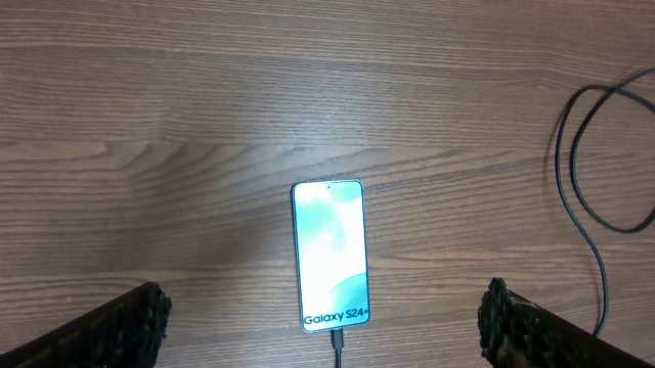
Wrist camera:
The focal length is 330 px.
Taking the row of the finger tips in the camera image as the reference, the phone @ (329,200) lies above it.
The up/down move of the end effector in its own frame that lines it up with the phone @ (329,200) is 10 centimetres down.
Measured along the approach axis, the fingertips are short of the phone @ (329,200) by 23 centimetres.
